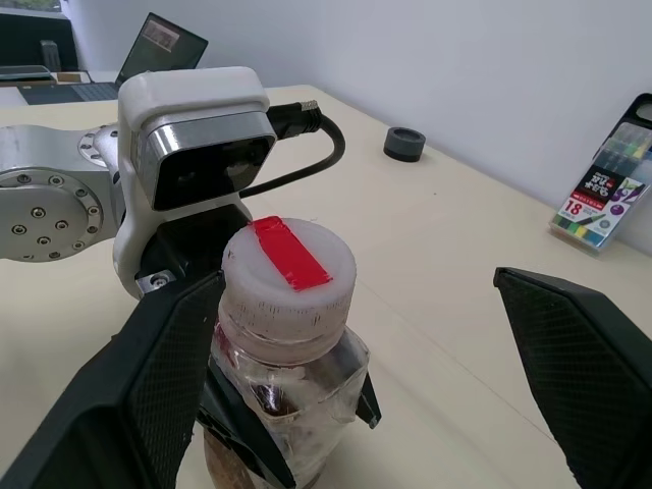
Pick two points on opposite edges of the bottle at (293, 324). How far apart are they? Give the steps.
True size ≈ 7.4 cm
Edges: (278, 448), (306, 222)
Size in pixels = √((306 - 278)² + (448 - 222)²) = 228 px
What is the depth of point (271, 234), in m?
0.129
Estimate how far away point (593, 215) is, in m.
0.527
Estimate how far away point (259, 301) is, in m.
0.111
